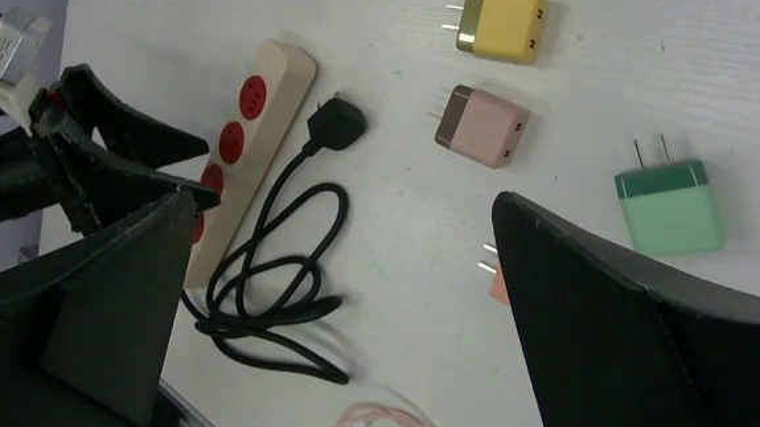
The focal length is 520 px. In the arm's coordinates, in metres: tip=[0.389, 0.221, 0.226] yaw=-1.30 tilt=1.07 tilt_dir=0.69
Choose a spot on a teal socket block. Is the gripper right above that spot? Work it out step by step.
Teal socket block: pixel (668, 200)
Going straight down, the gripper lands at: (549, 187)
Offset right in the picture ≈ 0.065 m
Offset up in the picture ≈ -0.006 m
Picture right, in the arm's axes = (cos(yaw), sin(yaw)) = (cos(-1.30), sin(-1.30)) = (0.267, -0.964)
Picture up, in the arm's axes = (-sin(yaw), cos(yaw)) = (0.964, 0.267)
Move = offset right · picture right + offset up · picture up = 0.065 · (0.267, -0.964) + (-0.006) · (0.964, 0.267) = (0.012, -0.064) m
Target = tip + move = (0.389, 0.221) + (0.012, -0.064) = (0.401, 0.157) m
Distance to move = √(0.012² + (-0.064)²) = 0.065 m
Lined up (within 0.02 m)? 0.065 ≥ 0.02, so no
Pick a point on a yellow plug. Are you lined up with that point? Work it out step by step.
Yellow plug: pixel (502, 20)
Going straight down, the gripper lands at: (549, 187)
Offset right in the picture ≈ -0.016 m
Offset up in the picture ≈ 0.098 m
Picture right, in the arm's axes = (cos(yaw), sin(yaw)) = (cos(-1.30), sin(-1.30)) = (0.267, -0.964)
Picture up, in the arm's axes = (-sin(yaw), cos(yaw)) = (0.964, 0.267)
Move = offset right · picture right + offset up · picture up = -0.016 · (0.267, -0.964) + 0.098 · (0.964, 0.267) = (0.090, 0.042) m
Target = tip + move = (0.389, 0.221) + (0.090, 0.042) = (0.479, 0.263) m
Distance to move = √(0.090² + 0.042²) = 0.099 m
Lined up (within 0.02 m)? 0.099 ≥ 0.02, so no
